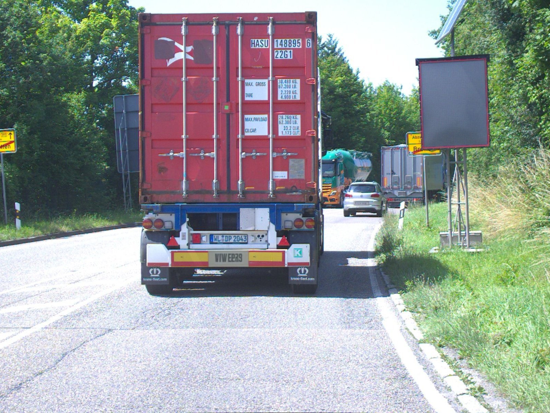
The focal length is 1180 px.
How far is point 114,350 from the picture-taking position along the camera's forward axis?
10.9 meters

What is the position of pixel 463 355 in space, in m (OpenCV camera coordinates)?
(1.69, 1.32, 10.55)

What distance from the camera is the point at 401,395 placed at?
8564 millimetres

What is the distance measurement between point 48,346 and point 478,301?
4963 millimetres

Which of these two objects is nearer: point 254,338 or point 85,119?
point 254,338

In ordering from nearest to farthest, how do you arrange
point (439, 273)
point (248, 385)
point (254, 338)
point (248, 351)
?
point (248, 385) → point (248, 351) → point (254, 338) → point (439, 273)

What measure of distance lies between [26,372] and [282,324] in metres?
4.11

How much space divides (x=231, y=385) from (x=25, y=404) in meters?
1.57

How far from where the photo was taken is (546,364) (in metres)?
9.04

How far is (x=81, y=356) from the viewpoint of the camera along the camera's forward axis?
10.5 meters

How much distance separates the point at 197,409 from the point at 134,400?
59 centimetres

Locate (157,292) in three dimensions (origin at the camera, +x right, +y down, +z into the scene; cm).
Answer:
(-156, 113, 1558)

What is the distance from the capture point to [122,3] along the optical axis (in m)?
55.0

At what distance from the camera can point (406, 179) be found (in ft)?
237

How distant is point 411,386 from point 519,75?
18628 mm

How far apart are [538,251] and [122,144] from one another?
37996 mm

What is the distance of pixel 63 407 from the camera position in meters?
8.01

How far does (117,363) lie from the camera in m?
10.1

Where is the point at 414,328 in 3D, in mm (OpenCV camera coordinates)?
(1502, 1311, 12721)

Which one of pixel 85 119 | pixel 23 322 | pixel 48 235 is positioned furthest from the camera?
pixel 85 119

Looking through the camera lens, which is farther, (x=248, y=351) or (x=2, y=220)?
(x=2, y=220)

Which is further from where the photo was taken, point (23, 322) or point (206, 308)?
point (206, 308)

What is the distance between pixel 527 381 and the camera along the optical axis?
346 inches
